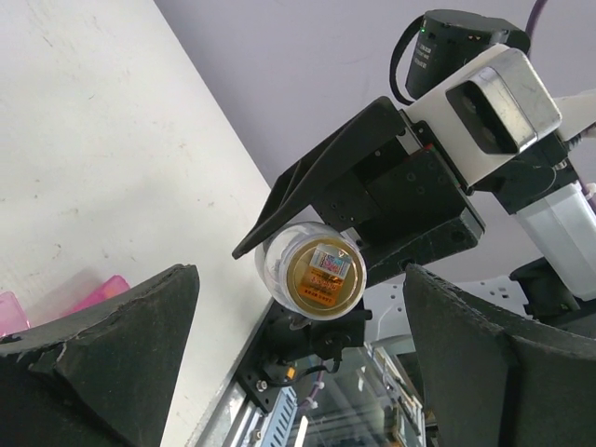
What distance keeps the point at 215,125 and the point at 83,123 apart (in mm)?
267

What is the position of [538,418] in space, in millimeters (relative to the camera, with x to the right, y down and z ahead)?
(43, 34, 64)

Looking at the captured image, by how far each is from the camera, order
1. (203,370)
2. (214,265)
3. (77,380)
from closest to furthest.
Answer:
(77,380), (203,370), (214,265)

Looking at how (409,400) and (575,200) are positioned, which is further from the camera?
(409,400)

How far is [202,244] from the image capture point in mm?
474

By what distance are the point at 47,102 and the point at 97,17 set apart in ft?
0.650

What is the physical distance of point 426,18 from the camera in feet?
0.803

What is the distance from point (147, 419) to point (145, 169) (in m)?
0.390

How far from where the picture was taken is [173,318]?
0.400ft

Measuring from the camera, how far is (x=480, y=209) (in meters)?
0.676

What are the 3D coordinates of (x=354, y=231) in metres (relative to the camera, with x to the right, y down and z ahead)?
(0.041, 0.003, 0.267)

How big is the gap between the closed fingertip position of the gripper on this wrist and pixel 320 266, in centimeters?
2.1

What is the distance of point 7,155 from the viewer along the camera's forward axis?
0.307m

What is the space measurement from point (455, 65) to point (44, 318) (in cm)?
35.1

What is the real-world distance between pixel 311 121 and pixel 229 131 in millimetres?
156

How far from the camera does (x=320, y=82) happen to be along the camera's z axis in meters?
0.667

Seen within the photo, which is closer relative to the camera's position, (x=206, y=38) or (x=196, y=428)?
(x=196, y=428)

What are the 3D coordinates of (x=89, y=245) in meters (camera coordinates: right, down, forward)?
(-0.194, 0.017, 0.337)

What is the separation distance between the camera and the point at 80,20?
0.453m

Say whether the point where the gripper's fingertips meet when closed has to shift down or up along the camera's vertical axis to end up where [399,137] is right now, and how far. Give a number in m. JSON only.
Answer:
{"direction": "up", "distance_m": 0.070}

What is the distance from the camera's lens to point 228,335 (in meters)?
0.446

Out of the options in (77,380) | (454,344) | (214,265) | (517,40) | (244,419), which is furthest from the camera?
(214,265)

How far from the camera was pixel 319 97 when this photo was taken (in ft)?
2.221

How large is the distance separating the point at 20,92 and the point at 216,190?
26.3 cm

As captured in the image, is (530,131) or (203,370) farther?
(203,370)

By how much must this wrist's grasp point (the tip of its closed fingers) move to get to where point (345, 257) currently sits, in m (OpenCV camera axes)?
(0.022, -0.004, 0.020)

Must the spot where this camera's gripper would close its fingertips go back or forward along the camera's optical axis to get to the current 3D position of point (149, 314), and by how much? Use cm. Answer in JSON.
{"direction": "back", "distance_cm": 4.7}
